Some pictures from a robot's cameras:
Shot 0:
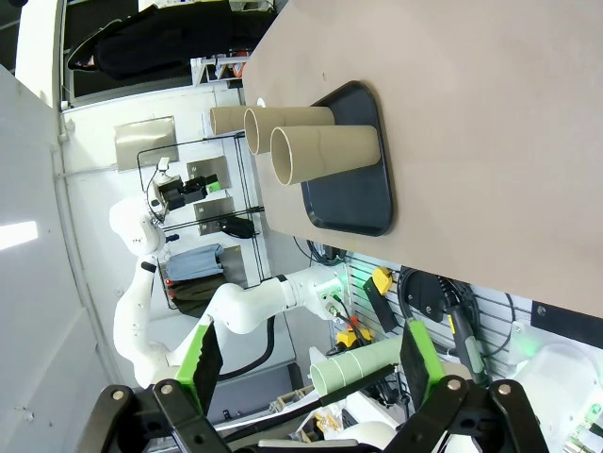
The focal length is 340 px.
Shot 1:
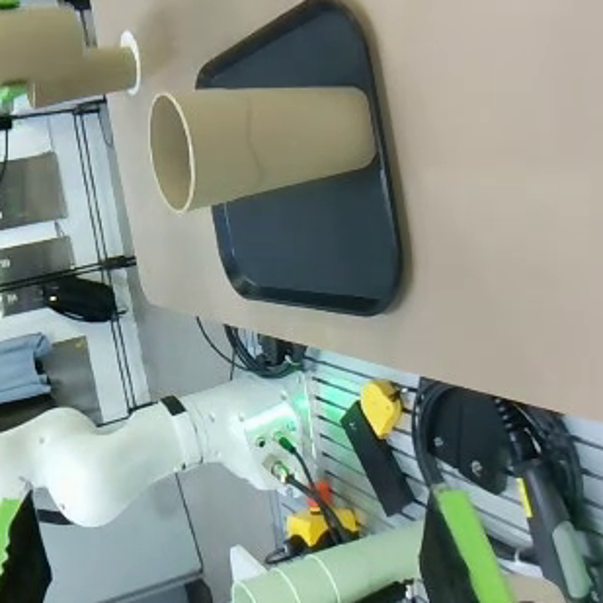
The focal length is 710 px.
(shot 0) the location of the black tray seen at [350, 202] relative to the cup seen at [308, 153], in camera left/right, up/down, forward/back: 8.4 centimeters right, 4.9 centimeters down and 19.0 centimeters forward
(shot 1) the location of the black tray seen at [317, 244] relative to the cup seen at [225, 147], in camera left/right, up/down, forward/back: 8.6 centimeters right, 4.7 centimeters down and 18.7 centimeters forward
